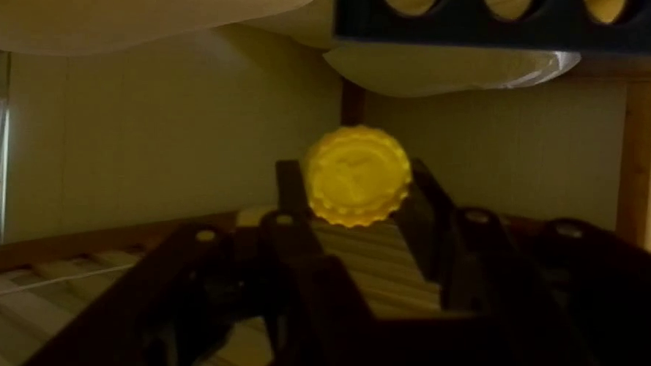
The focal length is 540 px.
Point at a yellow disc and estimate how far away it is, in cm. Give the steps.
Pixel: (359, 178)
Edge pixels: (305, 180), (410, 172)
Size in the image = sqrt((410 - 305)^2 + (180 - 172)^2) = 105 px
True size: about 3.0 cm
Depth = focal length * true size / size in the image = 540 * 3.0 / 105 = 15.4 cm
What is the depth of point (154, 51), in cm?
147.9
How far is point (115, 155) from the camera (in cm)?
140.6
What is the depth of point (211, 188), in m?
1.64
